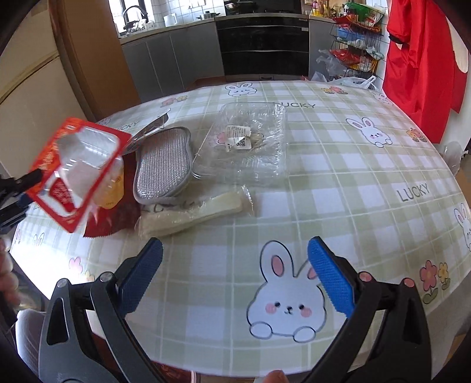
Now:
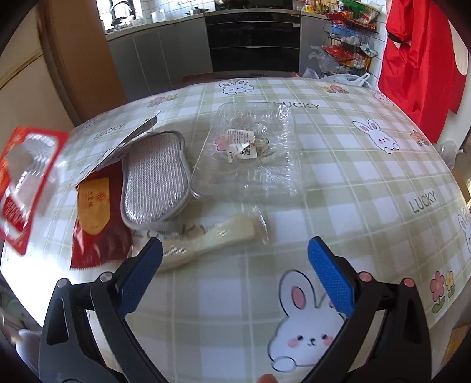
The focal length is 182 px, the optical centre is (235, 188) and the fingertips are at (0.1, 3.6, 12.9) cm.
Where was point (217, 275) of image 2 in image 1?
[208, 240]
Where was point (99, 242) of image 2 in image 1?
[112, 215]
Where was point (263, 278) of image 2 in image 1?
[246, 246]
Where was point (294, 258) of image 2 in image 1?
[276, 230]
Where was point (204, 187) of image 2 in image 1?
[203, 170]
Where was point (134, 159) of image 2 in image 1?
[146, 150]
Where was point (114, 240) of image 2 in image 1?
[125, 213]
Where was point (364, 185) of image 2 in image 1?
[350, 173]
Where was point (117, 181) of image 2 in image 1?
[131, 167]
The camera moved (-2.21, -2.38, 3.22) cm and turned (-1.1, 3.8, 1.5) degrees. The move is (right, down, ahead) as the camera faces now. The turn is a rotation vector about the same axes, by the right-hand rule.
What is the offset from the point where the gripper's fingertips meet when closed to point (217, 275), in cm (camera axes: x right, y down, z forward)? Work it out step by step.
Match in image 1: (208, 240)
Lens distortion: too large to triangulate
Depth by eye ≈ 14.3 cm
Right of the camera ≈ -1.6 cm
Down from the camera ≈ 7.4 cm
Offset = (right, down, depth) - fingertips = (-1.6, 7.4, 14.3) - (0.1, 3.6, 12.9) = (-1.7, 3.8, 1.4) cm
Between the fingers? no
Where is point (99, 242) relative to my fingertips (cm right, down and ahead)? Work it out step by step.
Match in image 1: (112, 215)
Lens distortion: too large to triangulate
Depth by eye ≈ 14.7 cm
Right of the camera ≈ -14.5 cm
Down from the camera ≈ 5.7 cm
Offset = (right, down, depth) - fingertips = (-14.5, 5.7, 14.7) - (0.1, 3.6, 12.9) = (-14.6, 2.1, 1.8) cm
Between the fingers? no
